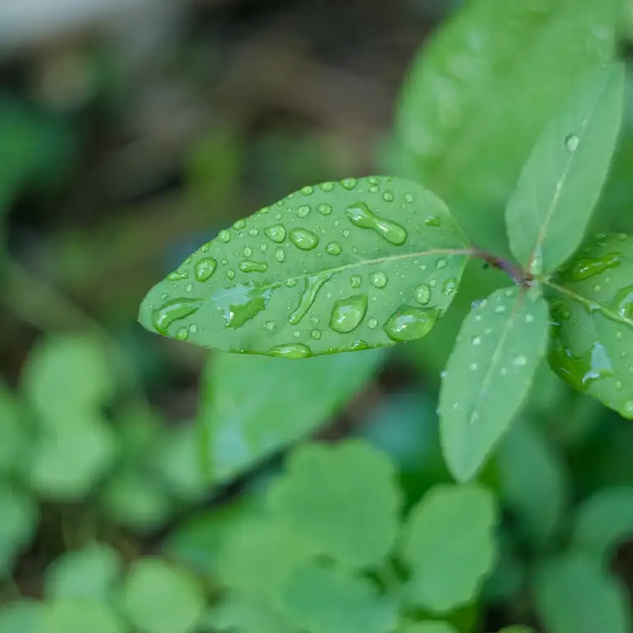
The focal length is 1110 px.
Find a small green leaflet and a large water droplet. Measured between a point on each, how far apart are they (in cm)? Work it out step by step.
Small green leaflet: at (317, 273), depth ≈ 15.0 cm
Large water droplet: at (376, 223), depth ≈ 15.2 cm
Gap across the image ≈ 1.1 cm
Depth gap = 15.2 - 15.0 = 0.2 cm
Distance = sqrt(gap across the image^2 + depth gap^2) = sqrt(1.1^2 + 0.2^2) = 1.1 cm
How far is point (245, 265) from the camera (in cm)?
14.9
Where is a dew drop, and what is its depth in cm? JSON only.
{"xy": [348, 313], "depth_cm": 14.7}
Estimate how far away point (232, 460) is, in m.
0.196
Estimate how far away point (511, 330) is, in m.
0.149
